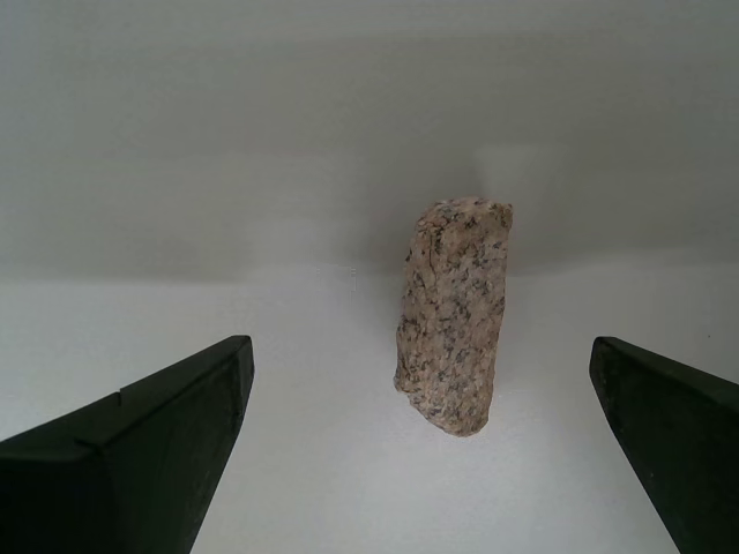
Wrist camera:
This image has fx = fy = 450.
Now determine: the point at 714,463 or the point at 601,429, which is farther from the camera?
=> the point at 601,429
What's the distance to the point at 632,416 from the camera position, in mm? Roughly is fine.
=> That's 92 millimetres.
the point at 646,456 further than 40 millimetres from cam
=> Yes.
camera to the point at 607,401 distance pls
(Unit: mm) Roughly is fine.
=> 100 millimetres from the camera.
